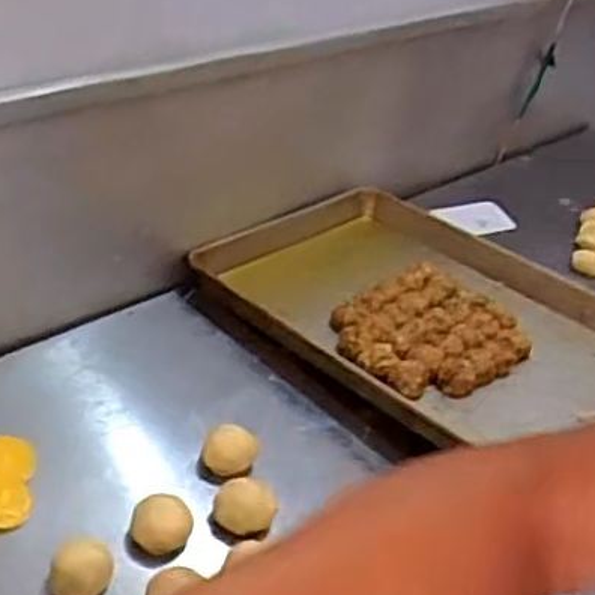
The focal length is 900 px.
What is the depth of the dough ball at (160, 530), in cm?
88.2
